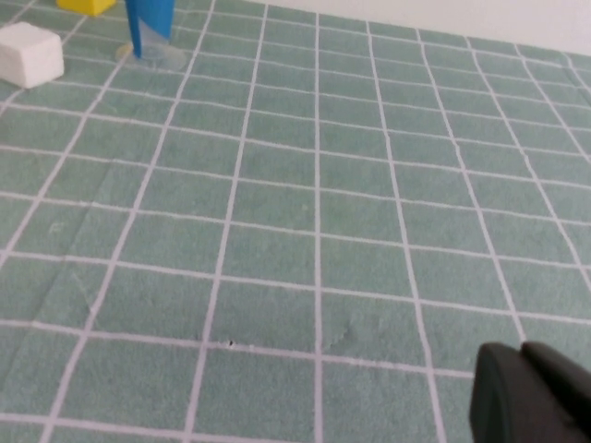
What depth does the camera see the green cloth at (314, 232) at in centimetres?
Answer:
30.4 cm.
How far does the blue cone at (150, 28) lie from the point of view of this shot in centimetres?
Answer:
40.5 cm.
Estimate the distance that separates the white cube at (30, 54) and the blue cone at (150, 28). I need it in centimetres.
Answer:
8.6 cm.
